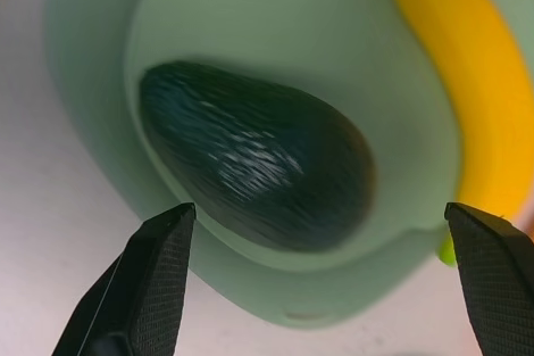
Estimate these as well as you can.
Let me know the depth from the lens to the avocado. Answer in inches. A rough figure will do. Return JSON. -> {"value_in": 7}
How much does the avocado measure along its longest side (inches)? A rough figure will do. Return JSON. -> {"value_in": 4}
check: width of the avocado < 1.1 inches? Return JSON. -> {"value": false}
